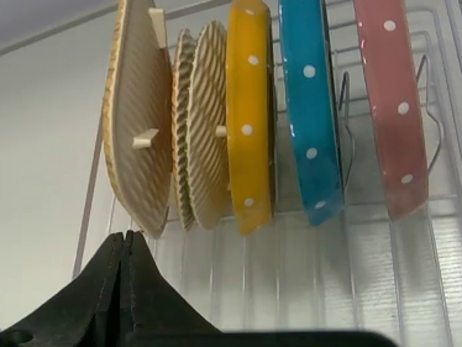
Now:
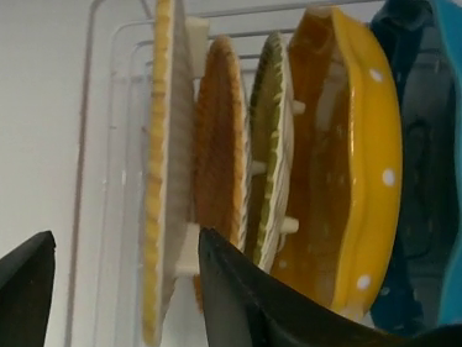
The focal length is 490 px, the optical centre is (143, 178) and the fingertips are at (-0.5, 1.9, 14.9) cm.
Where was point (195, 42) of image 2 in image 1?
[160, 21]
